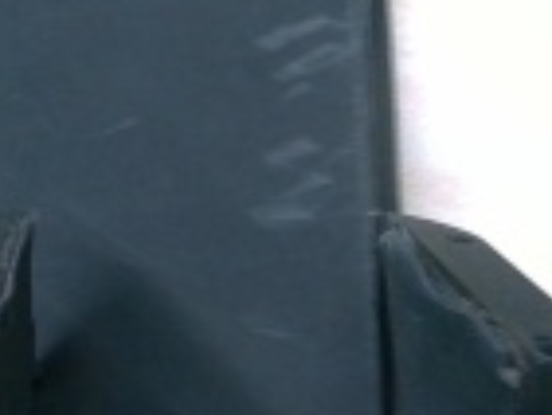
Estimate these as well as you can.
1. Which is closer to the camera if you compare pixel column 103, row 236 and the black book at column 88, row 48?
Pixel column 103, row 236 sits closer.
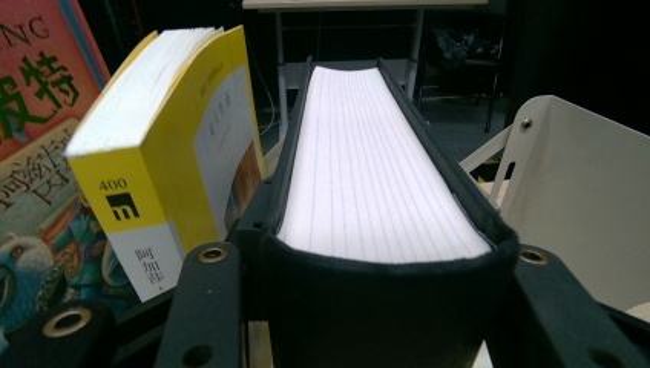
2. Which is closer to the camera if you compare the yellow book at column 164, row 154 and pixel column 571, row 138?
The yellow book at column 164, row 154 sits closer.
